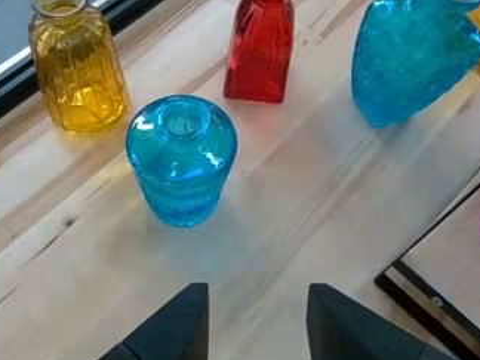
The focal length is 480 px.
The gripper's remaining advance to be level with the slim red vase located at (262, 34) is 0.29 m.
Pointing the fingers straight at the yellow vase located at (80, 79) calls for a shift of 0.11 m to the left and 0.03 m up.
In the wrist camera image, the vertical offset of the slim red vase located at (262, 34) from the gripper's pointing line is 0.06 m up.
